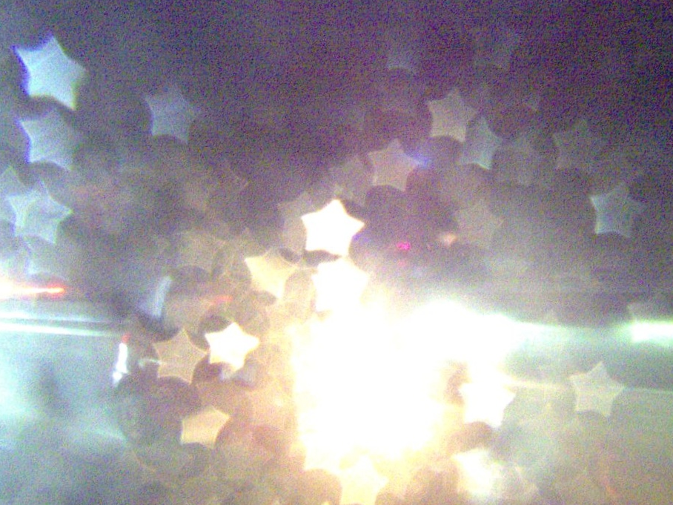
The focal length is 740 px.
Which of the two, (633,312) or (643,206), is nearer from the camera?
(633,312)

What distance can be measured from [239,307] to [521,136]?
53683mm

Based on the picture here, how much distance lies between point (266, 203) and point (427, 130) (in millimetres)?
20889

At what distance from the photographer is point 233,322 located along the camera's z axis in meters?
7.85

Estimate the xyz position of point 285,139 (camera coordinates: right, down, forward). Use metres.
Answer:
(-4.31, -9.54, 65.31)

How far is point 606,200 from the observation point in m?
43.5

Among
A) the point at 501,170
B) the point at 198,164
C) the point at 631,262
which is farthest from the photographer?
the point at 198,164

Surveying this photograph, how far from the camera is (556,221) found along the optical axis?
152 ft

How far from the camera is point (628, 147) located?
4627 centimetres

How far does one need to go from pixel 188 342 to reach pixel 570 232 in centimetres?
4202

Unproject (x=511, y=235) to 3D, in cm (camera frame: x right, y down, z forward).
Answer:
(1065, -101, 4428)

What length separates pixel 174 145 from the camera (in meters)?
79.1

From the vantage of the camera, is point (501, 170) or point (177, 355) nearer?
point (177, 355)

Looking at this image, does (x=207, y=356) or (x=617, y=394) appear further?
(x=617, y=394)

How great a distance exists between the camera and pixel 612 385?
389 inches

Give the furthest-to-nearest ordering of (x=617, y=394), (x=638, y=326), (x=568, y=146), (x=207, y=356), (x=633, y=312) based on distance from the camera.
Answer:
(x=568, y=146) > (x=633, y=312) > (x=638, y=326) > (x=617, y=394) > (x=207, y=356)

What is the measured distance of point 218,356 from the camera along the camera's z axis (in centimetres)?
663

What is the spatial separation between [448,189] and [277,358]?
5201cm

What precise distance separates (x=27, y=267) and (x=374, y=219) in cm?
2697

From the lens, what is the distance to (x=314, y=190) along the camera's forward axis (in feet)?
223

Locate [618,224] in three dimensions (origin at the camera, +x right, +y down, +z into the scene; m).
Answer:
(16.16, -1.58, 41.29)

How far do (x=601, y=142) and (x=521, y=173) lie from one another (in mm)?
15770

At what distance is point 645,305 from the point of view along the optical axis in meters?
12.4
